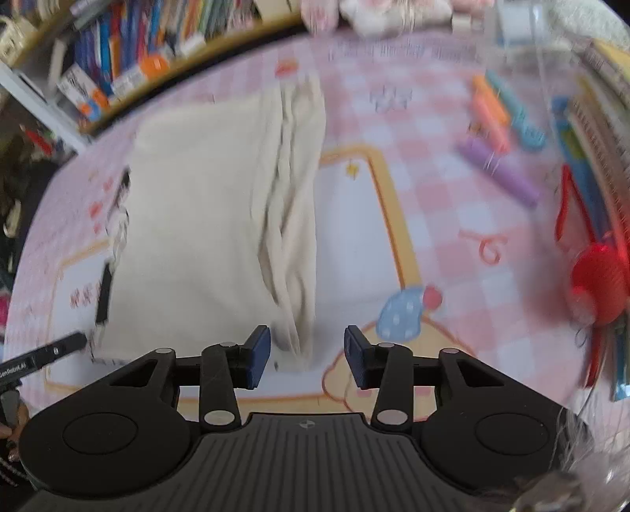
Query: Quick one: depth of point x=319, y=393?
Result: Close to 0.174 meters.
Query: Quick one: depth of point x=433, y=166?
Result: Close to 0.213 meters.
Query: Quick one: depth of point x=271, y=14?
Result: Close to 0.377 meters.
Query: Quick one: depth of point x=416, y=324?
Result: Close to 0.173 meters.
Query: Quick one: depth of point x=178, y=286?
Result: Close to 0.216 meters.
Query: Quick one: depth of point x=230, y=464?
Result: Close to 0.044 meters.
